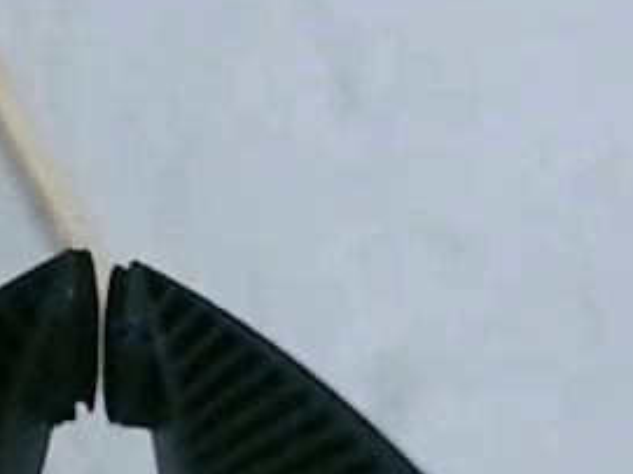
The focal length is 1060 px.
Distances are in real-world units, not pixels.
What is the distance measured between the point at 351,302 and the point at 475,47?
5.6 centimetres

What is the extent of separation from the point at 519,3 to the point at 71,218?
0.098 m

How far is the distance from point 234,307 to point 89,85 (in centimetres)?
5.1

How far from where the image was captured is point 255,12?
20.7 centimetres

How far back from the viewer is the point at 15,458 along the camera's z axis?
105 mm

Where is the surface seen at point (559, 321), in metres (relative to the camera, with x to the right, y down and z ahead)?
(0.044, 0.015, 0.211)

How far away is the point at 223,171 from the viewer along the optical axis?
0.667 feet

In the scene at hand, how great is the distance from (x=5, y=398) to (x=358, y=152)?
4.49 inches

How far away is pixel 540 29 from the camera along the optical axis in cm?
21.6

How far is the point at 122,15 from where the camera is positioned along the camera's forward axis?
20.2 cm

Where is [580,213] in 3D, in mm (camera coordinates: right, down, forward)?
(49, -5, 214)

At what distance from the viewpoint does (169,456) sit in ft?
0.343

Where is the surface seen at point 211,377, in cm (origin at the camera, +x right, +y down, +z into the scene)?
(-1.1, 1.5, 11.3)

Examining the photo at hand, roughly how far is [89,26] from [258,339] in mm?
104

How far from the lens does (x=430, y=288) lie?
0.682 ft

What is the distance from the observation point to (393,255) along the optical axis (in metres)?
0.207

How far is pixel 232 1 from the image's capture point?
0.677 ft

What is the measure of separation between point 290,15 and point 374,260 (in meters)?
0.050
